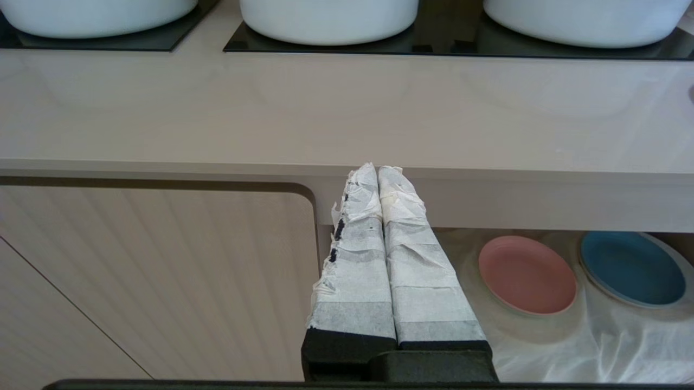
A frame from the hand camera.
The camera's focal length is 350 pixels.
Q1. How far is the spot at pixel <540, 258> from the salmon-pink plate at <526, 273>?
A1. About 5.3 centimeters.

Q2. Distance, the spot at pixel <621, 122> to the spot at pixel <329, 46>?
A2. About 41.2 centimeters.

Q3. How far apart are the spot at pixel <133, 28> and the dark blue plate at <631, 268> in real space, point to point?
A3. About 107.3 centimeters.

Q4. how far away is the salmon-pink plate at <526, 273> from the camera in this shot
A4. About 75.8 centimeters.

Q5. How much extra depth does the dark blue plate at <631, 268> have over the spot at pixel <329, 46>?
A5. About 18.8 centimeters.

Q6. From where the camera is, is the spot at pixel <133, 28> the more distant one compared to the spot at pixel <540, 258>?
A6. No.

